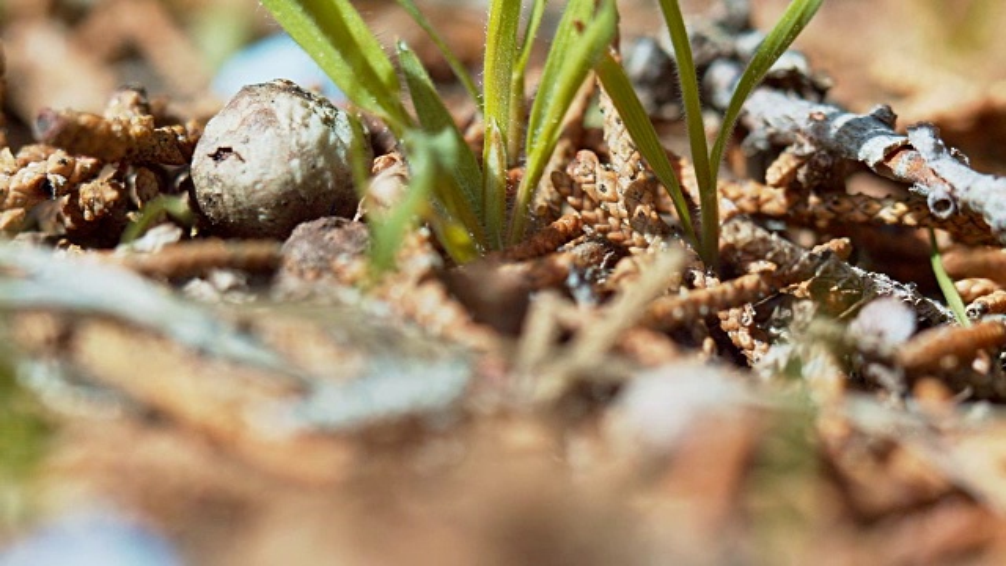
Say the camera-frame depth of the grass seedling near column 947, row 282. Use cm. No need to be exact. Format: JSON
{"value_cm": 10}
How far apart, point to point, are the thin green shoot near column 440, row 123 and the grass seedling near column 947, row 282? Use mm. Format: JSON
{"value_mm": 33}
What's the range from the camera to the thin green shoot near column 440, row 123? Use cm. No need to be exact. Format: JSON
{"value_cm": 10}
